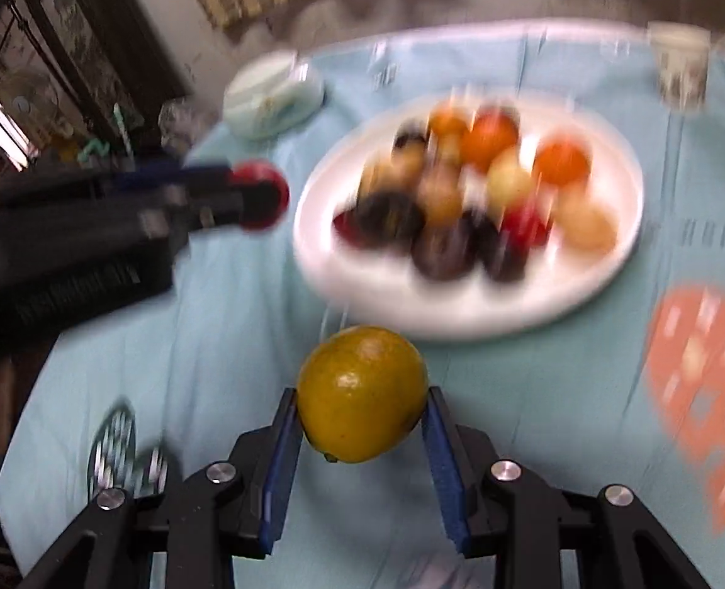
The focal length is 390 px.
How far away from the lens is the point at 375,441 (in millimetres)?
102

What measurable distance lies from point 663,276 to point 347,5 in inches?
44.31

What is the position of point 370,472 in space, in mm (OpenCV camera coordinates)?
(4, 94, 191)

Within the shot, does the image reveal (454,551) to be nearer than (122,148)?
Yes

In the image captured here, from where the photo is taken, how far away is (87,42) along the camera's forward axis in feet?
3.305

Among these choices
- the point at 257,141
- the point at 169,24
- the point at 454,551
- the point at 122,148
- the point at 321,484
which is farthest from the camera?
the point at 122,148

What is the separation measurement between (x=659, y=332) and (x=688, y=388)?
37mm

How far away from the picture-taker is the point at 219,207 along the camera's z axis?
0.117m

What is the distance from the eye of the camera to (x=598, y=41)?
359mm

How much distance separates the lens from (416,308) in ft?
0.757

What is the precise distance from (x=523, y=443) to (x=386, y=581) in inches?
3.86

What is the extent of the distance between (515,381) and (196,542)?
0.177m

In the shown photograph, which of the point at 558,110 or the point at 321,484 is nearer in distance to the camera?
the point at 321,484

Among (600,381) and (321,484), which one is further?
(321,484)

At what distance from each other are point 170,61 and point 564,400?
5.740 feet

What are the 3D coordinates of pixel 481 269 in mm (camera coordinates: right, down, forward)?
(69, -15, 219)

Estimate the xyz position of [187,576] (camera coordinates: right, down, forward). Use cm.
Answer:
(-2.7, 4.4, 4.4)

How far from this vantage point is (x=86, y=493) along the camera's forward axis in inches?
9.44

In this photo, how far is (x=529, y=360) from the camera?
194 millimetres

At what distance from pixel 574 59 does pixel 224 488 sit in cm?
51.6

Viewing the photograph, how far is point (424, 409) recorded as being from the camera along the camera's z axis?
11.3 cm

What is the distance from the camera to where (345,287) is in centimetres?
24.8

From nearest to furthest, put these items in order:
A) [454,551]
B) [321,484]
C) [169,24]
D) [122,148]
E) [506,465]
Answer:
[506,465] → [454,551] → [321,484] → [169,24] → [122,148]
